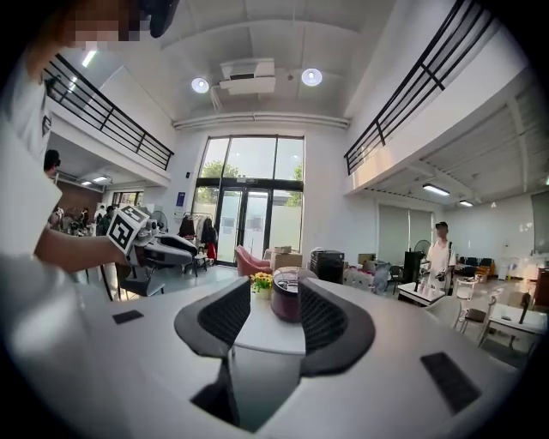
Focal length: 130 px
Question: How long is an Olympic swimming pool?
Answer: 50 metres

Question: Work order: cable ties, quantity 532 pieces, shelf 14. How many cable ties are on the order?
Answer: The order lists 532 cable ties.

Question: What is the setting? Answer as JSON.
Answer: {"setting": "large indoor room with tall windows and upper railings"}

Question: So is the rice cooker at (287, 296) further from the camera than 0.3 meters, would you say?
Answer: yes

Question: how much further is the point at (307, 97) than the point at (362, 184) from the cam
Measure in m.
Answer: 1.03

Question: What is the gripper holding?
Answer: Nothing, it looks empty.

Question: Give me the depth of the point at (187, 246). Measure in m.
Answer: 0.28

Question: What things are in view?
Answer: There are people, tables, chairs, boxes, yellow flowers, a rounded dark appliance, glass doors and ceiling lights.

